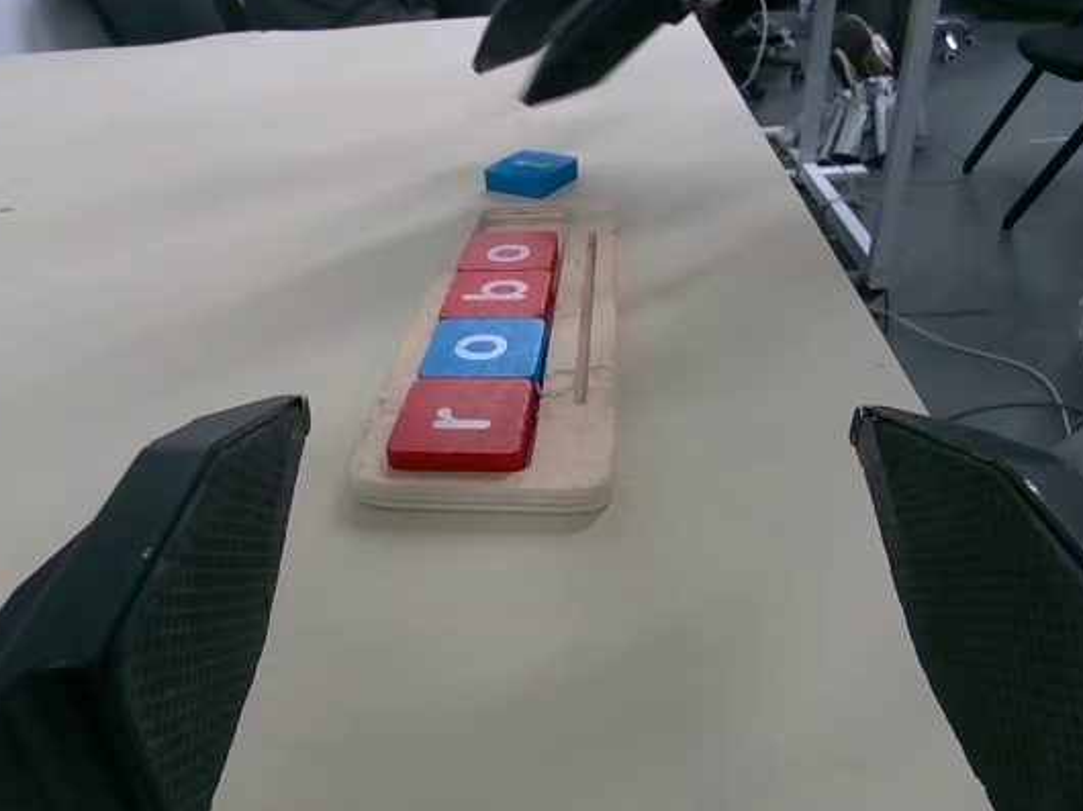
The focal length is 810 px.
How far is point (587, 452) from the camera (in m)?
0.18
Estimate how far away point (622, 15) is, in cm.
30.3
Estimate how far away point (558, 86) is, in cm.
32.3
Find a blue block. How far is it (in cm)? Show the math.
Position in the image: (526, 174)
Opposite edges: (485, 174), (577, 174)
Span in the image = 577 - 485 = 92 px
Physical span ≈ 3.9 cm
Distance = focal length · physical span / span in the image = 810 · 3.9 / 92 = 34.3 cm
